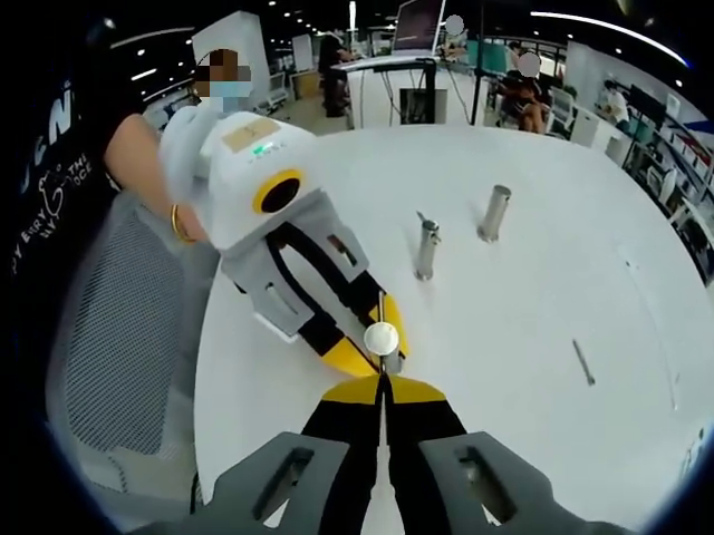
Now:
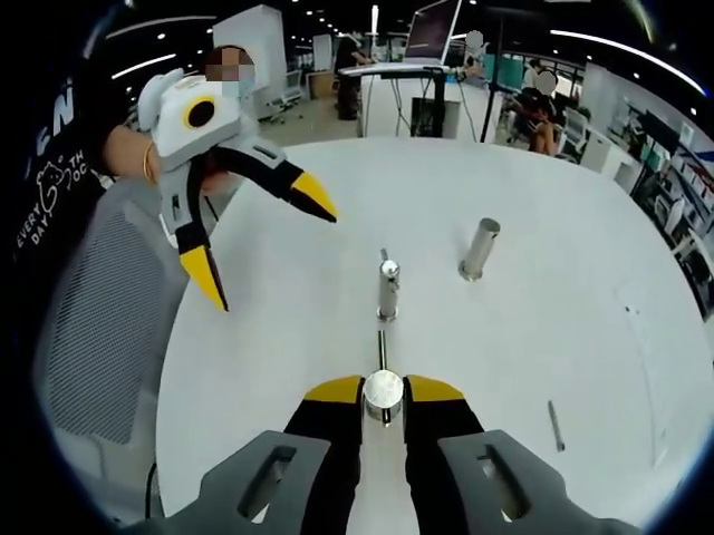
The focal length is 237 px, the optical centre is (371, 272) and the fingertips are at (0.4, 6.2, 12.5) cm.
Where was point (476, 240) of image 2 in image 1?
[491, 204]
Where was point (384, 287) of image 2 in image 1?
[424, 245]
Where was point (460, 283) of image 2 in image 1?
[480, 245]
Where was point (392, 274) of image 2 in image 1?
[433, 230]
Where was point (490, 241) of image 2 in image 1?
[503, 204]
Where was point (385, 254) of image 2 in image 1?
[421, 217]
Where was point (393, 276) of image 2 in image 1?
[434, 232]
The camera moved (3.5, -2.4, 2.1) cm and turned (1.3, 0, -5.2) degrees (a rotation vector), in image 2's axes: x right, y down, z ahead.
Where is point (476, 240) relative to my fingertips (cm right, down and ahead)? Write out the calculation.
In image 1: (491, 204)
Lens distortion: too large to triangulate
Depth by eye ~ 19.5 cm
Right of the camera ~ 9.2 cm
Down from the camera ~ -2.8 cm
Offset = (right, down, depth) - fingertips = (9.2, -2.8, 19.5) - (0.4, 6.2, 12.5) = (8.8, -9.0, 7.0) cm
Between the fingers? no
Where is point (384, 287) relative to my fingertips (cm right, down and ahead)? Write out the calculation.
In image 1: (424, 245)
Lens distortion: small
Without the rotation = (424, 245) rotated by (-1.3, 0, 5.2) degrees = (426, 255)
Parallax in x = 426 - 384 = 42 px
Pixels from centre = 426 - 371 = 55 px
Depth = (focal length * move right - pixels from centre * move ahead) / parallax = (237 * 3.5 - 55 * 2.1) / 42 = (829.5 - 115.5) / 42 = 714 / 42 = 17.0 cm
Right of the camera = (x - centre x) * depth / focal length = (384 - 371) * 17.0 / 237 = 0.9 cm
Down from the camera = (y - centre y) * depth / focal length = (287 - 272) * 17.0 / 237 = 1.1 cm
Offset = (right, down, depth) - fingertips = (0.9, 1.1, 17.0) - (0.4, 6.2, 12.5) = (0.5, -5.1, 4.5) cm
Between the fingers? no
